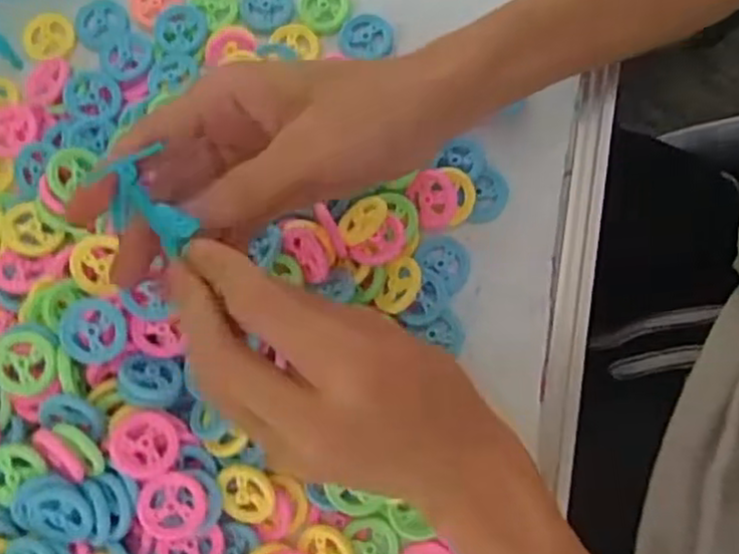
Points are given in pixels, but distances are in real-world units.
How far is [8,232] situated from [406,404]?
0.238 m

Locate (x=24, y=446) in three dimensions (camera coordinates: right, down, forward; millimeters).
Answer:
(-158, 78, 330)

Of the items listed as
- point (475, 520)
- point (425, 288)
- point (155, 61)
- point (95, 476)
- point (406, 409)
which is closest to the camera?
point (406, 409)

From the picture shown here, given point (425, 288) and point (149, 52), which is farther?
point (149, 52)

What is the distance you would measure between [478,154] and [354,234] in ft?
0.261

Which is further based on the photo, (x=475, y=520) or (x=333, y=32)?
(x=333, y=32)

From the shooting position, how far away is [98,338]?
33.4 centimetres

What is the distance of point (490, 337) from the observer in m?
0.367

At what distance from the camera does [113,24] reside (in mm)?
418

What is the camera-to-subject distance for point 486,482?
272 mm

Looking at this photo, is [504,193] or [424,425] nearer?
[424,425]

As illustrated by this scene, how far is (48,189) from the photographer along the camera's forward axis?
368 millimetres

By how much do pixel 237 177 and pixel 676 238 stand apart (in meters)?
0.355

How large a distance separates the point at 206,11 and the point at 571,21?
0.689 ft

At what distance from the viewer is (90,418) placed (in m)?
0.333

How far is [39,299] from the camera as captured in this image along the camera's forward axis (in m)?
0.350

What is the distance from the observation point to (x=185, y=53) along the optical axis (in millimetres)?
404

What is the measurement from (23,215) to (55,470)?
0.430 feet

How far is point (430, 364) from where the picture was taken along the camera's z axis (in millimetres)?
265

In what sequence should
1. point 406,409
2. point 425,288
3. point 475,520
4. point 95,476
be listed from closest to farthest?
point 406,409 < point 475,520 < point 95,476 < point 425,288

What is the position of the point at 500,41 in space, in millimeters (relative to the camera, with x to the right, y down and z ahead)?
(55, -98, 301)

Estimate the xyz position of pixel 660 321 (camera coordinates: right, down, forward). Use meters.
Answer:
(0.198, 0.031, 0.483)

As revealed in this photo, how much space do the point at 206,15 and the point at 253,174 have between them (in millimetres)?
190
